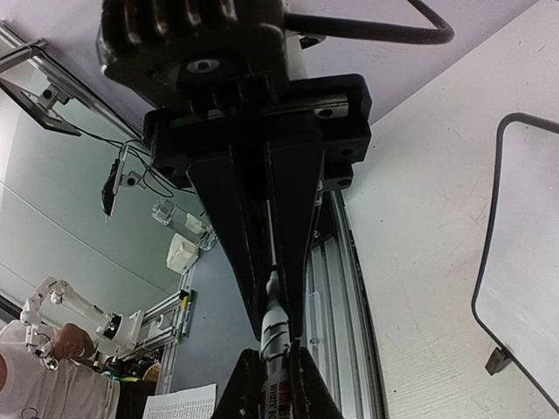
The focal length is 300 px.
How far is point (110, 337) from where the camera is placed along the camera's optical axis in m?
0.86

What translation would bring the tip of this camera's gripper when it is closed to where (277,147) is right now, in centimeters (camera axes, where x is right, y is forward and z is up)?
(-0.1, 1.6, 7.5)

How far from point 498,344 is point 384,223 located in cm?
26.9

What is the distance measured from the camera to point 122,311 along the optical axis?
1.91 m

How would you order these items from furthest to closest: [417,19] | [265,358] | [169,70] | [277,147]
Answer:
[417,19]
[277,147]
[265,358]
[169,70]

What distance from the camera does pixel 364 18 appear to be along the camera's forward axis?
51.3 cm

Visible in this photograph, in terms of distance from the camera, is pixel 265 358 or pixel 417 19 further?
pixel 417 19

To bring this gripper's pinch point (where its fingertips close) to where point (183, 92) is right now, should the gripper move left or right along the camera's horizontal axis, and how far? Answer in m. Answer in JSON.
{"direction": "left", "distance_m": 0.025}

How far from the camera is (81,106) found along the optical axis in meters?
0.72

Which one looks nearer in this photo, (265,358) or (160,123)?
(265,358)

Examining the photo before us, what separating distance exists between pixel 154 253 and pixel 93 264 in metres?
0.46

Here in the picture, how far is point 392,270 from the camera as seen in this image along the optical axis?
0.40m

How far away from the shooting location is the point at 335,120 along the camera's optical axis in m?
0.13

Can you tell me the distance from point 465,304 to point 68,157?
1477 mm

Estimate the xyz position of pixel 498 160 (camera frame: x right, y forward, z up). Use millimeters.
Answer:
(167, 179, 37)

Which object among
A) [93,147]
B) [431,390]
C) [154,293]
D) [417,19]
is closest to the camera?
[431,390]

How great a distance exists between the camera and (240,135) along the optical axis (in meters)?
0.11

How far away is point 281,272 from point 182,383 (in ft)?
2.11

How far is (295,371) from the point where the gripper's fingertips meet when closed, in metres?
0.02

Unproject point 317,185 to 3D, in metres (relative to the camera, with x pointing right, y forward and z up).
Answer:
(0.016, 0.110, 0.009)

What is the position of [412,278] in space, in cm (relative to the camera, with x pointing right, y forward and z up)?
(18.5, 36.4, -9.1)

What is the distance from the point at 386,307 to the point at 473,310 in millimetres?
134

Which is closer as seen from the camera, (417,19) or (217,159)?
(217,159)

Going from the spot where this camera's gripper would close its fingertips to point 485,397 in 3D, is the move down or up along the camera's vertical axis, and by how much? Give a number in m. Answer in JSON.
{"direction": "down", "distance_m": 0.135}

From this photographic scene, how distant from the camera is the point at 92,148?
3.671 feet

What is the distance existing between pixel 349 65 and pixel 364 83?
0.55 metres

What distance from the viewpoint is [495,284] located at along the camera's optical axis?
0.21 m
